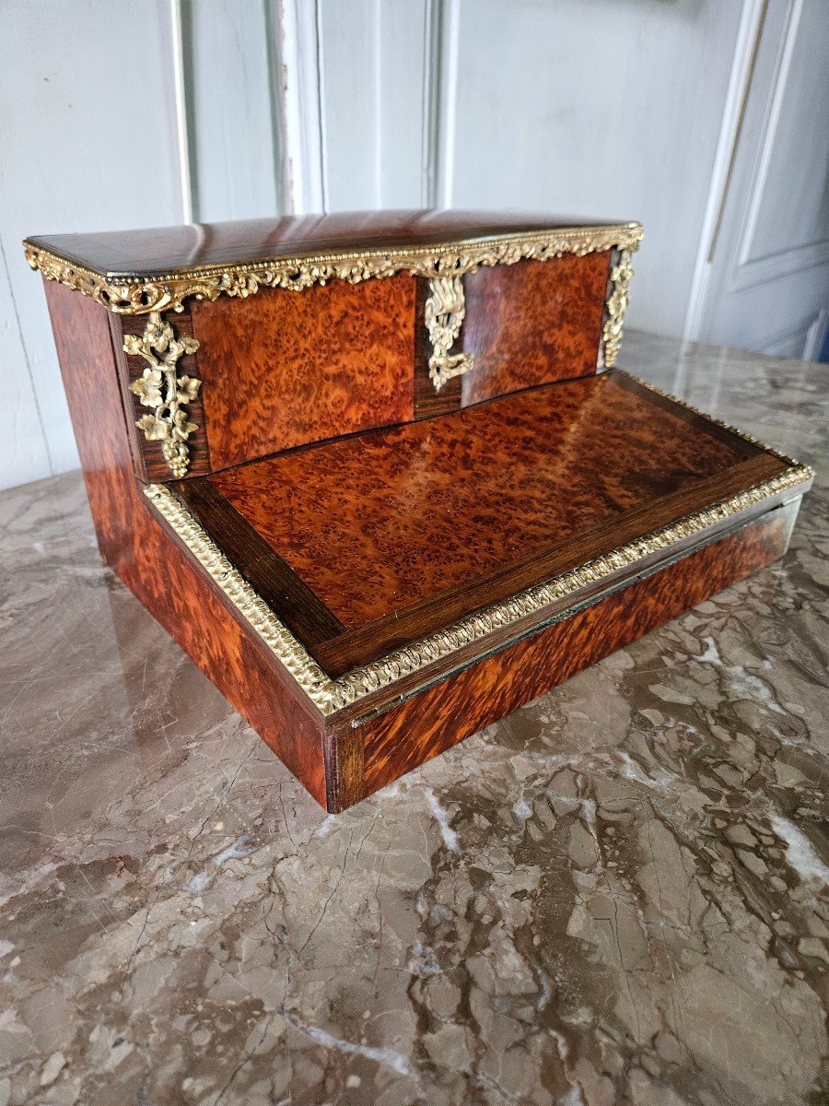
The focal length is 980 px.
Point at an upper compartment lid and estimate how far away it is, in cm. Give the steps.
Location: (302, 250)
Opposite edges: (37, 267), (637, 228)
Span in the image = √((637 − 37)² + (267 − 228)²) = 601 px
Real span ≈ 32.7 cm
Distance = focal length × real span / span in the image = 980 × 32.7 / 601 = 53.3 cm
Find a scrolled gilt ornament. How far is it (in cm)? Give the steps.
Location: (328, 266)
Opposite edges: (32, 266), (637, 240)
Span in the image = √((637 − 32)² + (266 − 240)²) = 606 px
Real span ≈ 32.1 cm
Distance = focal length × real span / span in the image = 980 × 32.1 / 606 = 51.9 cm
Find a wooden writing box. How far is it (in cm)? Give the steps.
Location: (391, 466)
Opposite edges: (64, 378), (777, 555)
Span in the image = √((777 − 64)² + (555 − 378)²) = 735 px
Real span ≈ 39.7 cm
Distance = focal length × real span / span in the image = 980 × 39.7 / 735 = 52.9 cm
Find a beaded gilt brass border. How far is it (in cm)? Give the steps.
Location: (465, 627)
Opposite edges: (255, 627), (808, 477)
Span in the image = √((808 − 255)² + (627 − 477)²) = 573 px
Real span ≈ 26.9 cm
Distance = focal length × real span / span in the image = 980 × 26.9 / 573 = 46.0 cm
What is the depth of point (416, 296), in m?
0.572
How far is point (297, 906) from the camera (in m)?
0.425
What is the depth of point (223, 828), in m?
0.457
